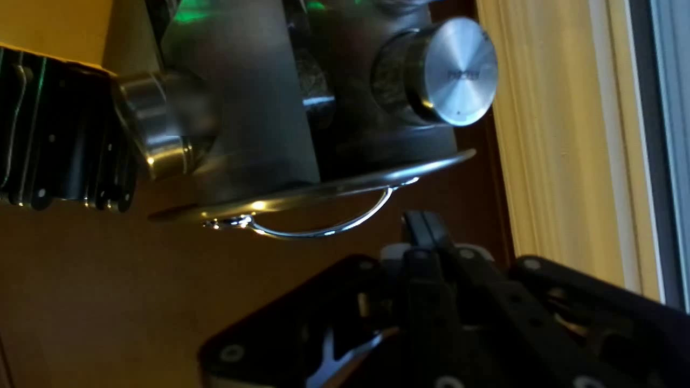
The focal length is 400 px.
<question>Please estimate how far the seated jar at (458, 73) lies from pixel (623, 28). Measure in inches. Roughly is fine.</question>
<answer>Estimated: 8 inches.</answer>
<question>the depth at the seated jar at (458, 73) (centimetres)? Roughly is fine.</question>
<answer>Depth: 17 centimetres.</answer>
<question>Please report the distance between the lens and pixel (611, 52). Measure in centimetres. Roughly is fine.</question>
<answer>The depth is 28 centimetres.</answer>
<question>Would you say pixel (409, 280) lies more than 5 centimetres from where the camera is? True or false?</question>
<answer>true</answer>
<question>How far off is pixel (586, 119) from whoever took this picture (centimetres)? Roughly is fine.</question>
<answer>Looks like 31 centimetres.</answer>
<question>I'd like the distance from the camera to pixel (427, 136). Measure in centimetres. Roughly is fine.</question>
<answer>Its depth is about 19 centimetres.</answer>
